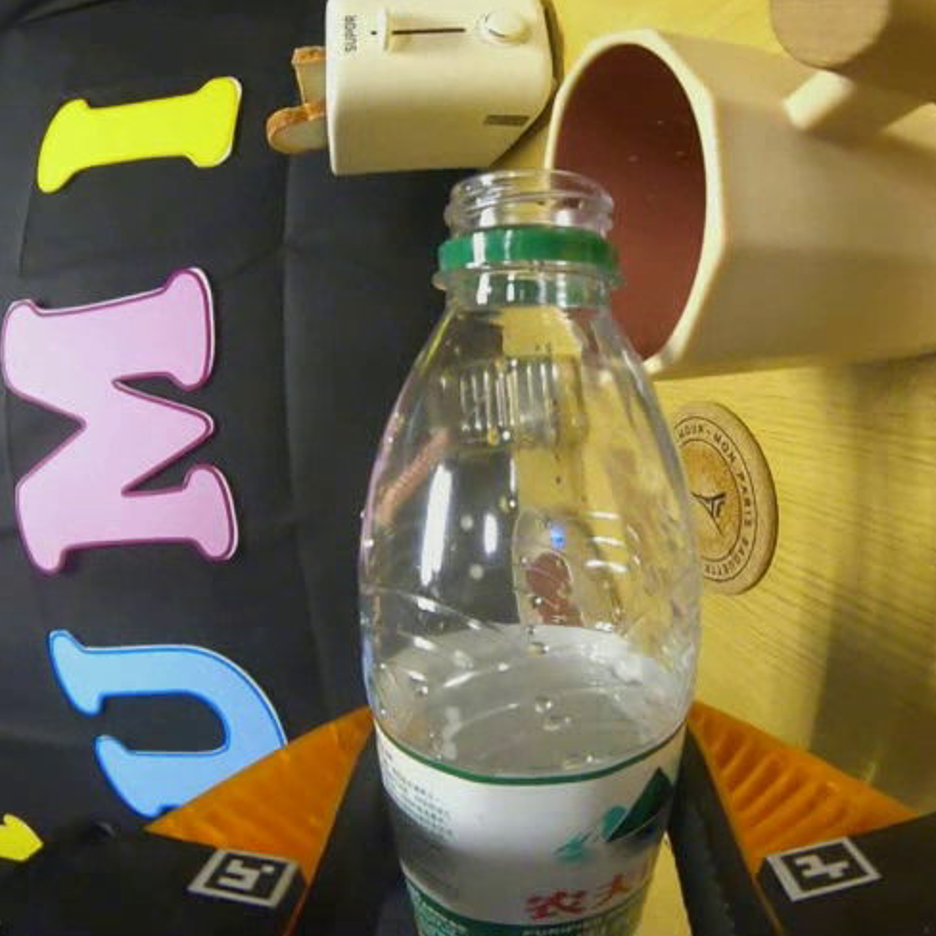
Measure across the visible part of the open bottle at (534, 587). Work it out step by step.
Physical size ≈ 5.7 cm
Opposite edges: (361, 587), (701, 587)
Size in pixels = 701 − 361 = 340 px
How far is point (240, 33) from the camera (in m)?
0.548
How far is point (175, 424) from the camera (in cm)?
58.4
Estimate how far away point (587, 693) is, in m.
0.092
